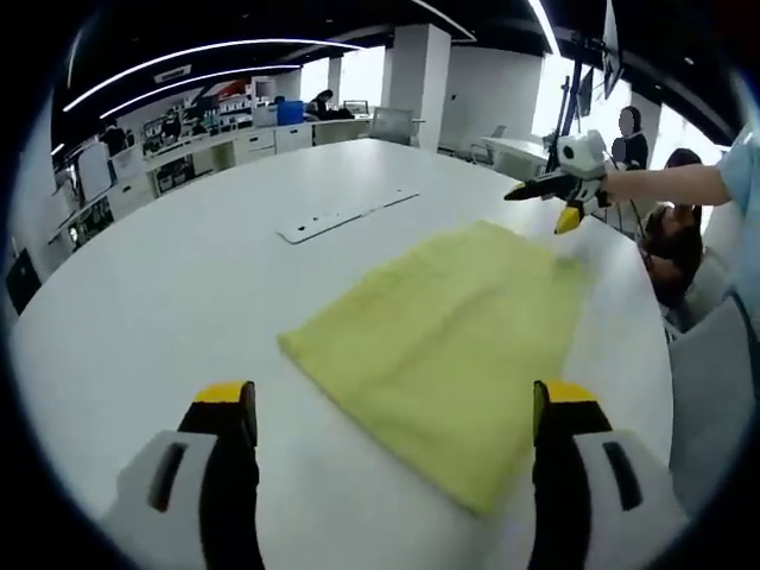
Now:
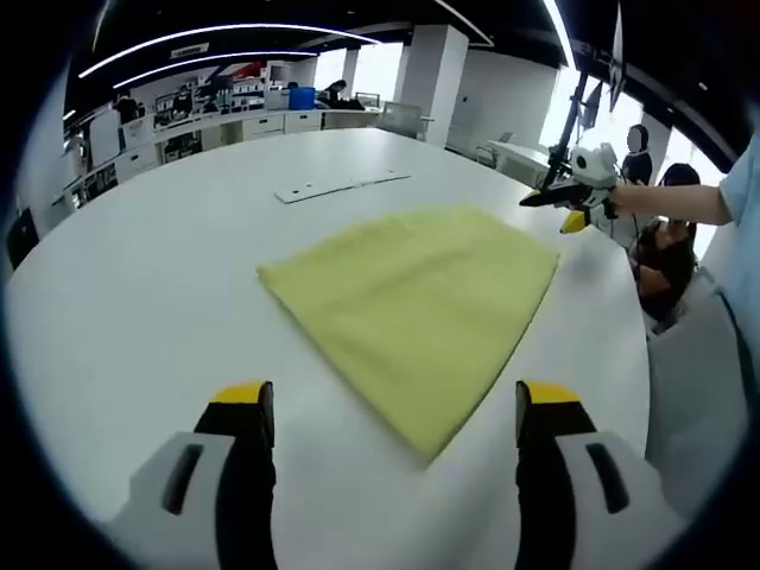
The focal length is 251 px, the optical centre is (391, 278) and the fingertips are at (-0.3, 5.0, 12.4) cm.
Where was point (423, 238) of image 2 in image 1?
[449, 275]
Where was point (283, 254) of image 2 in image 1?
[302, 314]
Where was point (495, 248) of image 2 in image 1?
[523, 273]
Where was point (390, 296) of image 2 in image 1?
[428, 357]
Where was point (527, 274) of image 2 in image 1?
[562, 301]
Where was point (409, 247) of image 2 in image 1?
[437, 291]
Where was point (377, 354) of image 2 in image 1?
[423, 427]
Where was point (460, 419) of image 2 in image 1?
[504, 469]
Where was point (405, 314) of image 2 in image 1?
[447, 376]
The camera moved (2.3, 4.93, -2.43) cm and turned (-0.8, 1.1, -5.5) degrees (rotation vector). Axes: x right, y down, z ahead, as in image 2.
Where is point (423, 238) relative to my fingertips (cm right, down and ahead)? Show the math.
Match in image 1: (449, 275)
Lens distortion: small
Corrected for the turn = (449, 275) rotated by (0.8, -1.1, 5.5) degrees = (444, 277)
Shift in y = 277 − 238 = 39 px
Pixels from centre = 277 − 278 = -1 px
Depth = (focal length × move down − pixels from centre × move ahead) / shift = (251 × 4.93 − (-1) × (-2.43)) / 39 = (1237.43 − 2.43) / 39 = 1235 / 39 = 31.7 cm
Right of the camera = (x − centre x) × depth / focal length = (423 − 391) × 31.7 / 251 = 4.0 cm
Down from the camera = (y − centre y) × depth / focal length = (238 − 278) × 31.7 / 251 = -5.1 cm
From the fingertips = (right, down, depth) − fingertips = (4.0, -5.1, 31.7) − (-0.3, 5.0, 12.4) = (4.3, -10.1, 19.3) cm
Between the fingers? no
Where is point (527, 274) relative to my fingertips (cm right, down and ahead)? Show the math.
Match in image 1: (562, 301)
Lens distortion: too large to triangulate
Depth ≈ 29.7 cm
Right of the camera ≈ 17.9 cm
Down from the camera ≈ -0.5 cm
From the fingertips = (right, down, depth) − fingertips = (17.9, -0.5, 29.7) − (-0.3, 5.0, 12.4) = (18.2, -5.5, 17.3) cm
Between the fingers? no
